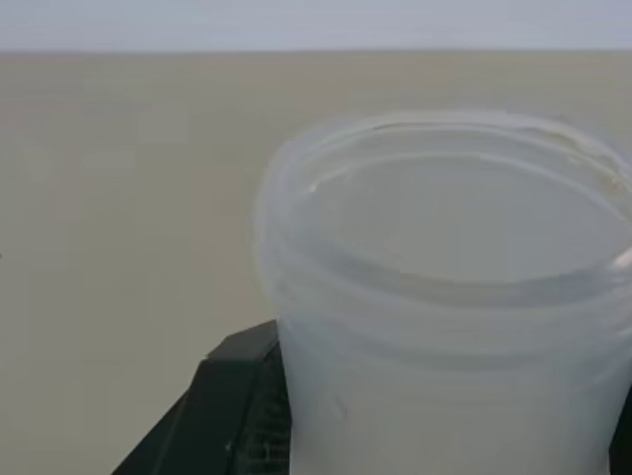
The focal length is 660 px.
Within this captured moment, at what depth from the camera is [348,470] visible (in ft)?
0.259

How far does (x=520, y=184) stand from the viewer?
87mm

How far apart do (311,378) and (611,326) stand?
0.035 m

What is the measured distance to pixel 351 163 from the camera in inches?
3.64

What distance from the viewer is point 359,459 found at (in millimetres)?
77

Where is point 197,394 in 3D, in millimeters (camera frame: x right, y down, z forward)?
(-12, 17, 69)

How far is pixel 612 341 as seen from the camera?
0.223 feet

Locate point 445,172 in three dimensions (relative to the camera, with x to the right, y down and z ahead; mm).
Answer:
(18, -9, 91)

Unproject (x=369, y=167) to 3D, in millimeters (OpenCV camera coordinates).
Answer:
(8, -10, 92)

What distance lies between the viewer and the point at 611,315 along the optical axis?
0.222ft

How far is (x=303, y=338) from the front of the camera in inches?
2.91

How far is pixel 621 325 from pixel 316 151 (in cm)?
5.0

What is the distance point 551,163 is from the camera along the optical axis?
0.088 metres

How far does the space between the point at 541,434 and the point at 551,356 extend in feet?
0.036

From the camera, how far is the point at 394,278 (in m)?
0.072

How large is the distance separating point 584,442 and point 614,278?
2.0 cm

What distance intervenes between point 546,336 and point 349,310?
0.070 feet
